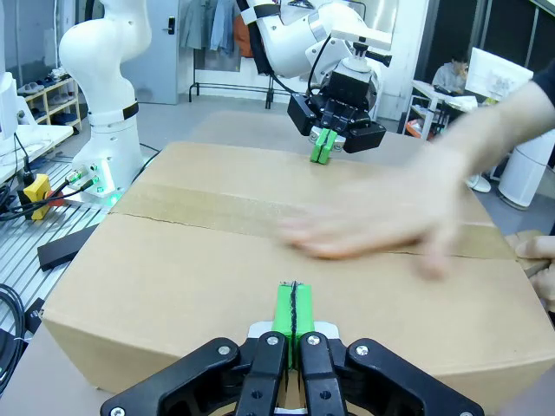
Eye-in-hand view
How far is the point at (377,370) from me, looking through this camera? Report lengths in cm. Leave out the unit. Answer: 9
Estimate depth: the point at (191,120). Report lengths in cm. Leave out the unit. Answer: 315
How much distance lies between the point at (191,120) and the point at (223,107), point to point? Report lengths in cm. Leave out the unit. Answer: 61
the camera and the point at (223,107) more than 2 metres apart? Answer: yep
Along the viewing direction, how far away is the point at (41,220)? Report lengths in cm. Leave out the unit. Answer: 56
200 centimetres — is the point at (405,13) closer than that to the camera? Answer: nope
